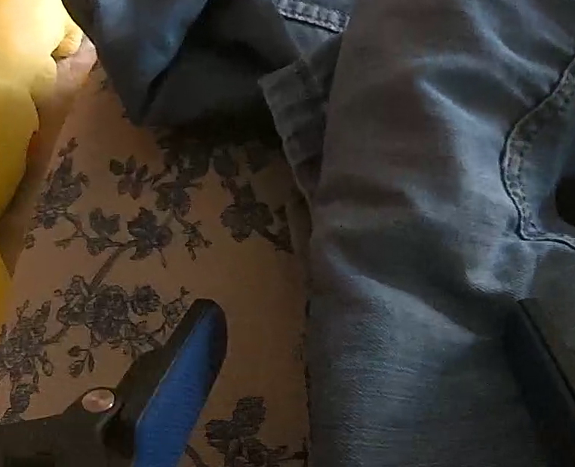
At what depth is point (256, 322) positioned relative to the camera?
16.1 cm

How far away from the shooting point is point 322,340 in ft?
0.348

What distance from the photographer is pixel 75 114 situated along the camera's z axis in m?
0.217

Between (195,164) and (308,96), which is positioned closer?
(308,96)

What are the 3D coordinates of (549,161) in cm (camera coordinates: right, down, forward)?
(8.1, -2.2, 12.7)

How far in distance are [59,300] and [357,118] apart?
0.126 metres

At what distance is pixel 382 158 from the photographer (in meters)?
0.115

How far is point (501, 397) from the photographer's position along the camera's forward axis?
98 millimetres

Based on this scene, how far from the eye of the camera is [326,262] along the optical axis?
11.3 centimetres

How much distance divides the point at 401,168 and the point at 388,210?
0.038 ft

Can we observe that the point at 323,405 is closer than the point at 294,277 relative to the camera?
Yes

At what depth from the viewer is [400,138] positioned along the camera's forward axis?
114 millimetres

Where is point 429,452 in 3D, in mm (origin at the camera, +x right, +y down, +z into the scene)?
(29, 49, 92)

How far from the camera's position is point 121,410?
78mm

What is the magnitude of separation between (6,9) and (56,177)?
0.402 m

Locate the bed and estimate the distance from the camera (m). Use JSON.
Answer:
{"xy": [166, 243], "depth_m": 0.177}

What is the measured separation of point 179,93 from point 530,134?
0.124 metres

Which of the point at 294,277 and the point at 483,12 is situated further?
the point at 294,277
